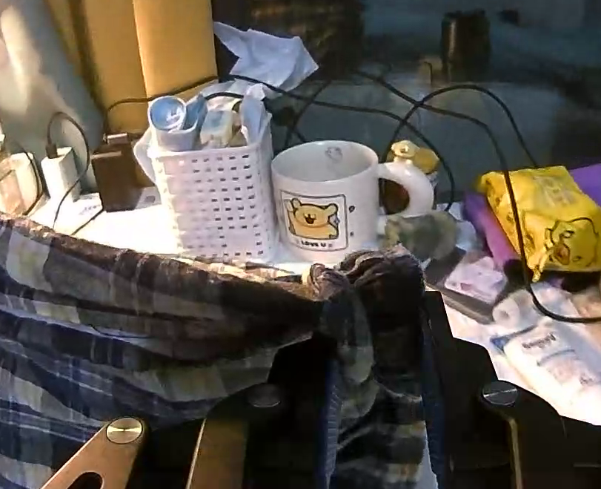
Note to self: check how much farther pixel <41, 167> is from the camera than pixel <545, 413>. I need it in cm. 43.2 cm
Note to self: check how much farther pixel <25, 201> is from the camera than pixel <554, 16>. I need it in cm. 7.9 cm
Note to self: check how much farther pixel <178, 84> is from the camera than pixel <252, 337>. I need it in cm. 31.6 cm
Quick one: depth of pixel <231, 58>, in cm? 43.8 cm
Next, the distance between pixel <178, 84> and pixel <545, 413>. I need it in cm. 42.6 cm
